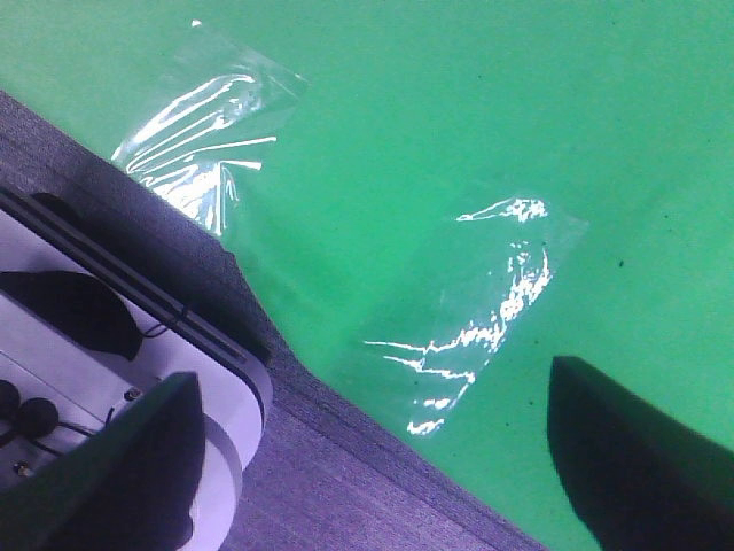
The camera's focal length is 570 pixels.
point <578, 86> depth estimate = 277 millimetres
point <617, 188> camera depth = 279 millimetres
point <715, 515> camera depth = 68 millimetres
shallower of point <720, 491> and point <82, 310> = Point <720, 491>
point <687, 150> camera distance = 280 millimetres
point <84, 270> observed depth = 701 millimetres
